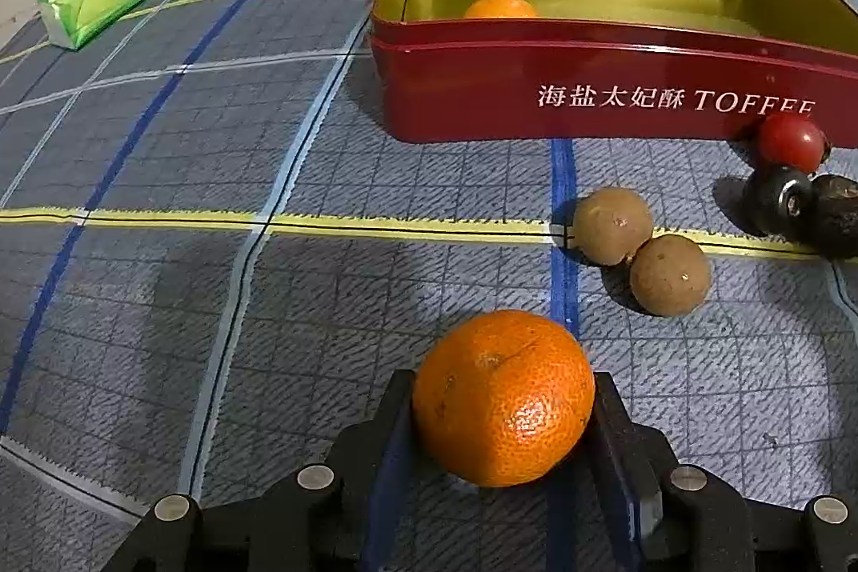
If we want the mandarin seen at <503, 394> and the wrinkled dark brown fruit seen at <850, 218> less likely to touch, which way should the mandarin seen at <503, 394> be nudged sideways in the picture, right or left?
Left
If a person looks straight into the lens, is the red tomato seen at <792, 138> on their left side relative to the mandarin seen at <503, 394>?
Yes
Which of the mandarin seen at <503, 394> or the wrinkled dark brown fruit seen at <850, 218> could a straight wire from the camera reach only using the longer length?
The wrinkled dark brown fruit
